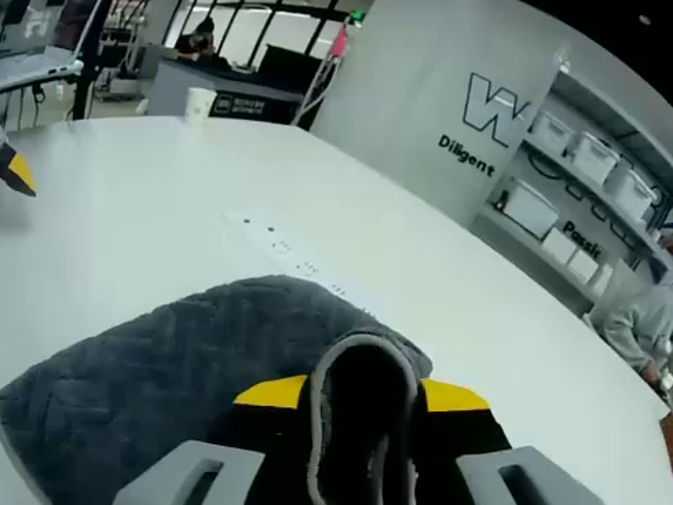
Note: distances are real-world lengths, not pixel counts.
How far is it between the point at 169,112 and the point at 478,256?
2533mm

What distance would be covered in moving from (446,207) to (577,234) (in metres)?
1.210

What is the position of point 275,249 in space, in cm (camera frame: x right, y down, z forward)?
(-7.1, -0.3, 33.8)

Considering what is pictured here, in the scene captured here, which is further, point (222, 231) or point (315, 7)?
point (315, 7)

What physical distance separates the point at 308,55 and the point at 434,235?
3141mm

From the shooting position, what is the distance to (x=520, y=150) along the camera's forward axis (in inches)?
74.74

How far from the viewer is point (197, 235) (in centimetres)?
29.6

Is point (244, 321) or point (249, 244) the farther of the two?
point (249, 244)

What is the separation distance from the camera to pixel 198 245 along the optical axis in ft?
0.932

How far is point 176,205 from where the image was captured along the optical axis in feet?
1.056

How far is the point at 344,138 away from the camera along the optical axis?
2522 mm

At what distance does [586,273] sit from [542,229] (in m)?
0.497

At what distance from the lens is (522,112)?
181.6 cm

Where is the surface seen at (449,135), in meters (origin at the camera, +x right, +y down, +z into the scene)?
(0.942, -0.989, 2.180)

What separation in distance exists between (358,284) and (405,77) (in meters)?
2.428

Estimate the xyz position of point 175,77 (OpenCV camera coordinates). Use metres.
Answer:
(-1.386, -1.457, 1.850)

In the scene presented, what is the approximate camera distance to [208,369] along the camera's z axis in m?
0.129

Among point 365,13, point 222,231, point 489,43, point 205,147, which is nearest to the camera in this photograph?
point 222,231

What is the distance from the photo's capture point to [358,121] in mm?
2423

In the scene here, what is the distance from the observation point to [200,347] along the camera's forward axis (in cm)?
13.6

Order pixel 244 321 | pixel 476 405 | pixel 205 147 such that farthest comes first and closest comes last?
pixel 205 147 → pixel 244 321 → pixel 476 405

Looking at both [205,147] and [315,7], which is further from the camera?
[315,7]

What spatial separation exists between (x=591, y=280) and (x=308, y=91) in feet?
9.324
